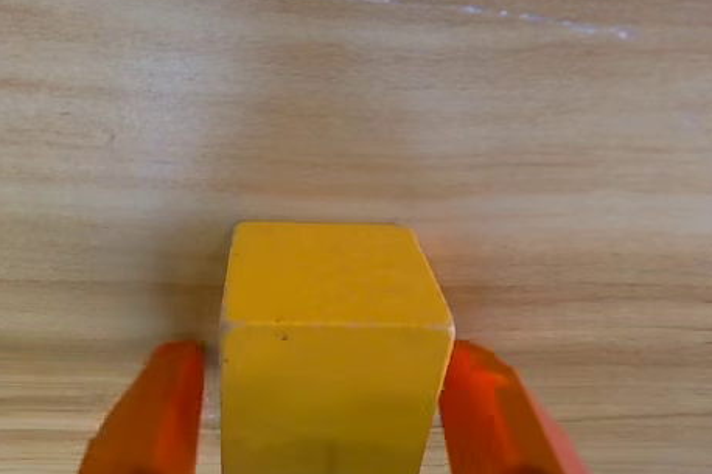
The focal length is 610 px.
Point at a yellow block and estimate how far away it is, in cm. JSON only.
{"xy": [338, 327], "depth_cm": 10.0}
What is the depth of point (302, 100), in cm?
11.8
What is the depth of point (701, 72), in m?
0.12
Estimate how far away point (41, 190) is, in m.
0.13
